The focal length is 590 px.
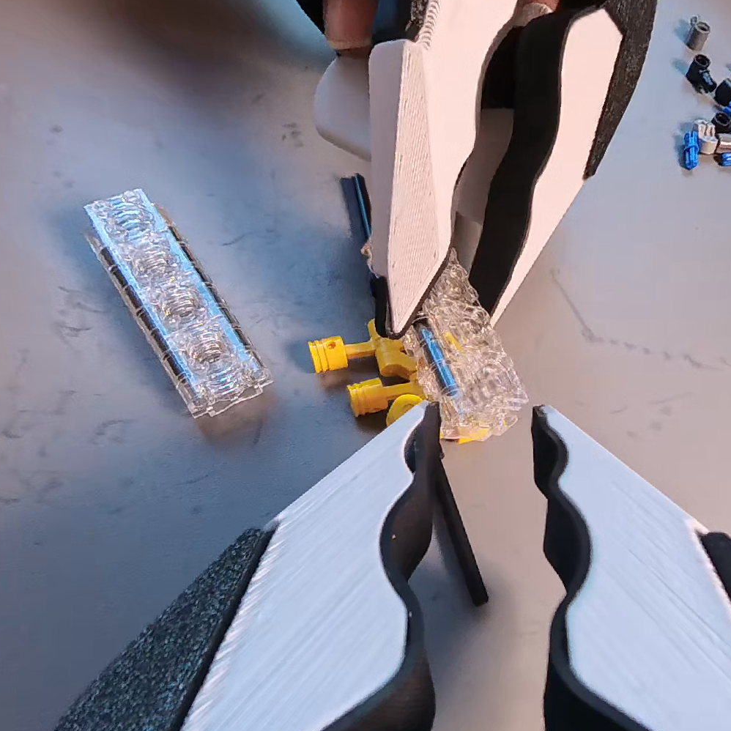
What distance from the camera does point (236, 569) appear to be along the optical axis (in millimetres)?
90

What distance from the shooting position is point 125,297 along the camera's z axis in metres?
0.195

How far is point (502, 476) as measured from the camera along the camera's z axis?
0.171 m

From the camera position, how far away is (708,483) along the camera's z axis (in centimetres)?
16.6

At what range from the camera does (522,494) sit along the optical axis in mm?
167

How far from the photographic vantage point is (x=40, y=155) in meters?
0.233

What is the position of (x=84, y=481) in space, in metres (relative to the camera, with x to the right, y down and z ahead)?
(-0.072, 0.034, 0.174)

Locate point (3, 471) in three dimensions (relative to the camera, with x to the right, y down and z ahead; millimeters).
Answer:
(-91, 31, 177)

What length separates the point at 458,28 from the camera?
5.81 inches

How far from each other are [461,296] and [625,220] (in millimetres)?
96

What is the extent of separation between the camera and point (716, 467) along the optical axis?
169mm

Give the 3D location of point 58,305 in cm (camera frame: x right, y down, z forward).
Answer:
(-8.5, -1.3, 20.4)

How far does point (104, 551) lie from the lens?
0.539ft
